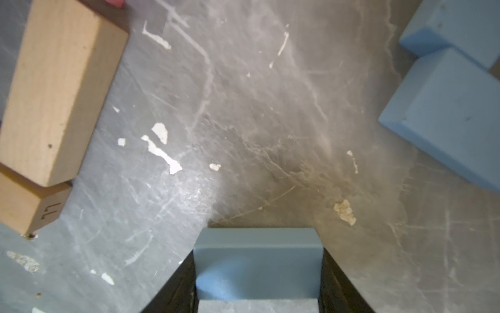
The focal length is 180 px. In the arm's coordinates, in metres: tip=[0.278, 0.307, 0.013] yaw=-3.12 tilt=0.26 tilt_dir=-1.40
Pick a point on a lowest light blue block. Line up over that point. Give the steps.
Lowest light blue block: at (441, 111)
Spot straight below the gripper: (256, 258)
Error right in the picture ~ 0.074 m
Error up in the picture ~ 0.072 m
Picture right, in the arm's axes = (cos(yaw), sin(yaw)) = (cos(-3.12), sin(-3.12)) = (-1.000, -0.022)
Picture up, in the arm's axes = (-sin(yaw), cos(yaw)) = (0.022, -1.000)
Move = error right * picture right + error up * picture up = 0.074 * (-1.000, -0.022) + 0.072 * (0.022, -1.000) = (-0.072, -0.074) m
Goal = tip + move = (0.278, 0.307) + (-0.072, -0.074) = (0.206, 0.233) m
Distance to move = sqrt((-0.072)**2 + (-0.074)**2) = 0.103 m
Lined up already (within 0.02 m)? 0.103 >= 0.02, so no
